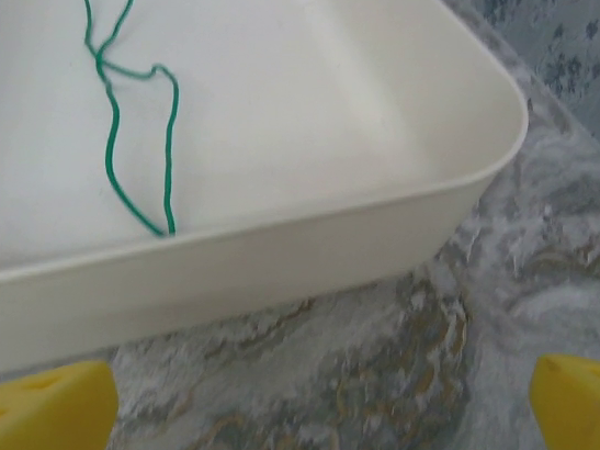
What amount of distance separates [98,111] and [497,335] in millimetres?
239

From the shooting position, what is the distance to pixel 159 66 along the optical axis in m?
0.274

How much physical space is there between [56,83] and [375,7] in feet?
0.642

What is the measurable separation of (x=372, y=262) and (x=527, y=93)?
0.665 feet

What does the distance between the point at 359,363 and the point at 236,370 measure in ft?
0.160

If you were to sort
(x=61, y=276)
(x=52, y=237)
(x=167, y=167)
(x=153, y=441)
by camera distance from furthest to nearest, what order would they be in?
(x=167, y=167)
(x=52, y=237)
(x=153, y=441)
(x=61, y=276)

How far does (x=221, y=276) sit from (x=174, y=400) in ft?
0.200

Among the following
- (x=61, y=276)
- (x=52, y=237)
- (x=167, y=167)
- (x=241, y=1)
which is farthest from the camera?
(x=241, y=1)

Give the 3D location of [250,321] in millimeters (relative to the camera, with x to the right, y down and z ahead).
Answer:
(-21, 40, 182)

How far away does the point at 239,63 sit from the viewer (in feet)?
0.929

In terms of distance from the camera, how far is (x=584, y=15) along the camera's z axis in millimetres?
322

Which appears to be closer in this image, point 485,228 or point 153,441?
point 153,441

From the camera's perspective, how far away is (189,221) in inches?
8.10

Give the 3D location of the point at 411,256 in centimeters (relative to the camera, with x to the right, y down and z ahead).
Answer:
(4.6, 1.3, 17.3)

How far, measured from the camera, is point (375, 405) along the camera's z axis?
0.536ft

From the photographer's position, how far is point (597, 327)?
0.607ft

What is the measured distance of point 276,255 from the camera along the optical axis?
0.439ft

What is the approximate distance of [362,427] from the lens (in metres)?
0.159

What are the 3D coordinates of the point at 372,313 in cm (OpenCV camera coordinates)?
(3.2, 3.8, 18.6)

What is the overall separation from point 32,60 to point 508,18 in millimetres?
403

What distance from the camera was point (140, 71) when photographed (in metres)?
0.270

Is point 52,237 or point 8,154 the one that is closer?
point 52,237
